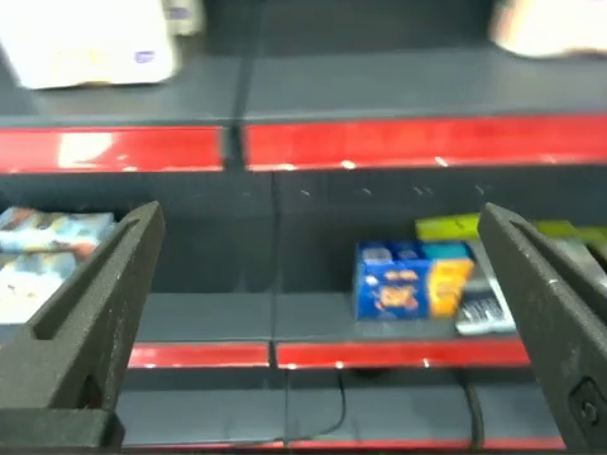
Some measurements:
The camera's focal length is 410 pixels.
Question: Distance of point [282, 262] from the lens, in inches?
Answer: 31.2 in, roughly.

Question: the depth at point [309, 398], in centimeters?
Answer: The camera is 97.6 cm from point [309, 398].

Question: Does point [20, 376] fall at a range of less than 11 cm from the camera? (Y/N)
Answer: Y

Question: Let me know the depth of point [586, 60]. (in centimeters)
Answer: It's 43.2 cm away.

